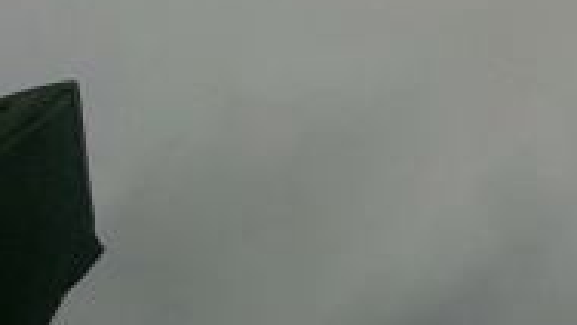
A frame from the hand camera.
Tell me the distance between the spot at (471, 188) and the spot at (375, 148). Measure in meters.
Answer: about 0.029 meters
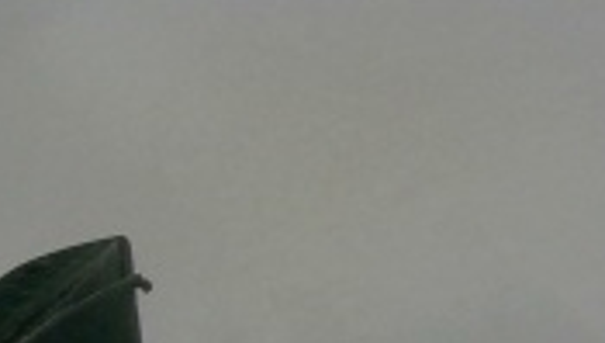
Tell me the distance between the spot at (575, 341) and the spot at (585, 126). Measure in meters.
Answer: about 0.087 meters
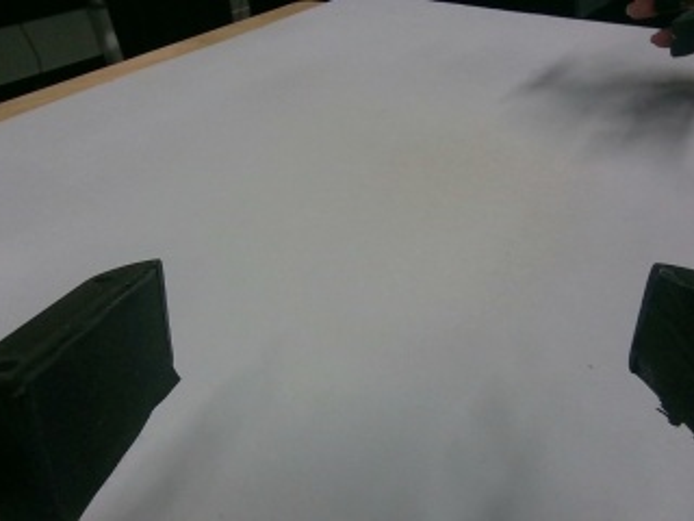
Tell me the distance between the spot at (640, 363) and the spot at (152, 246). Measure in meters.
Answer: about 0.222 meters
